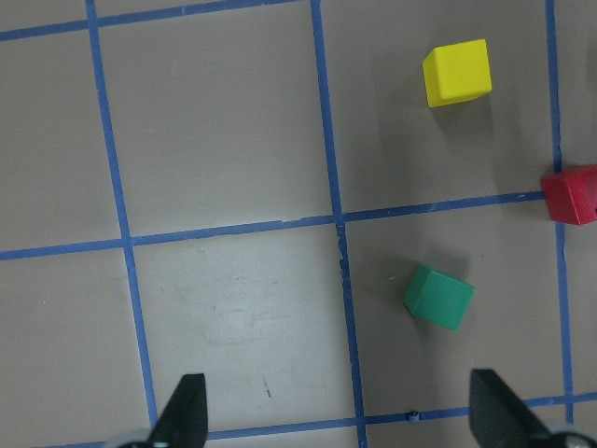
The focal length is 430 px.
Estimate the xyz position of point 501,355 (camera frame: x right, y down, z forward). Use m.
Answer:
(0.229, 0.148, 0.495)

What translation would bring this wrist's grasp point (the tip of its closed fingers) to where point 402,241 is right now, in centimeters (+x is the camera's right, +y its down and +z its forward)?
(10.1, -4.0, 32.3)

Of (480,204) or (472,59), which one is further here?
(480,204)

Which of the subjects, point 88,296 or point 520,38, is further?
point 88,296

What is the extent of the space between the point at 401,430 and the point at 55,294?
1.417 ft

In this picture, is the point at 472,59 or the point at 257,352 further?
the point at 257,352

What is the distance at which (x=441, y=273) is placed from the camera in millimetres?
440

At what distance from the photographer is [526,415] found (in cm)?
11.3

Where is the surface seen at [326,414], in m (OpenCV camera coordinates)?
(0.029, 0.221, 0.506)

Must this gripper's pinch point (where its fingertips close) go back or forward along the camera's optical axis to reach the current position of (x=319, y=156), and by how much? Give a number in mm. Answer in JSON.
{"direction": "forward", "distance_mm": 315}

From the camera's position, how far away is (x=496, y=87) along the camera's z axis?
0.464m

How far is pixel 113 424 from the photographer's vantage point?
0.513 meters

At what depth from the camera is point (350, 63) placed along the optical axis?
46.4 centimetres

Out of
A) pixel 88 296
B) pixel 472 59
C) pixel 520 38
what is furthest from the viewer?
pixel 88 296

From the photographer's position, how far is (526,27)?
17.98 inches

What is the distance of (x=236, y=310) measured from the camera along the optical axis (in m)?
0.495

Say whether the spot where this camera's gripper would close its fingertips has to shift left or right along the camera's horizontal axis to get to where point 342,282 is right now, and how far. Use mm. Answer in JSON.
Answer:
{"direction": "right", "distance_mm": 35}

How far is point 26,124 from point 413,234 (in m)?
0.446

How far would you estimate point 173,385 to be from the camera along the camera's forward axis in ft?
1.661

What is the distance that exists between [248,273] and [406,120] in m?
0.242

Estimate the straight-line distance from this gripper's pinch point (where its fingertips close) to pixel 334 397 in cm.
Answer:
37.3

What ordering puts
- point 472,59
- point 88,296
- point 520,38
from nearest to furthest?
point 472,59
point 520,38
point 88,296

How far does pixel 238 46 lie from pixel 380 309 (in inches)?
12.95

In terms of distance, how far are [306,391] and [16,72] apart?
482 mm

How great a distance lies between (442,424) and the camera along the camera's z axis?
505 mm

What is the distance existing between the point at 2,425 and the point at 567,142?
0.730m

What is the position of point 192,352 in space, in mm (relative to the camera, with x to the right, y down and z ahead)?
(-126, 147, 502)
